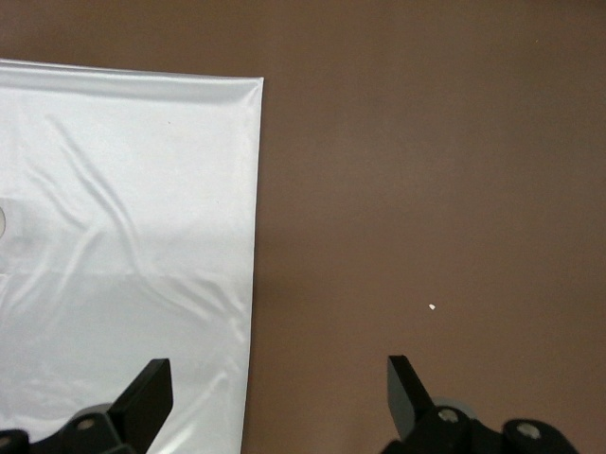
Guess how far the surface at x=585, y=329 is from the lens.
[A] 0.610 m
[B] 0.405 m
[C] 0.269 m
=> [A]
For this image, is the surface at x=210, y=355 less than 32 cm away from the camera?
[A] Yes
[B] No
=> [B]
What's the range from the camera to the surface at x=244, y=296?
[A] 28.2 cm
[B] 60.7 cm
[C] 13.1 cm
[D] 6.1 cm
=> [B]
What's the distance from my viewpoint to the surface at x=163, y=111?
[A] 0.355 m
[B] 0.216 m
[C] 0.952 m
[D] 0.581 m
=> [D]
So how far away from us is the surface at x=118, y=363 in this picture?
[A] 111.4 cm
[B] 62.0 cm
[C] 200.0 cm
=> [B]
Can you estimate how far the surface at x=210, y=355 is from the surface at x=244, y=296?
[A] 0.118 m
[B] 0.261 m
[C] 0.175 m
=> [A]
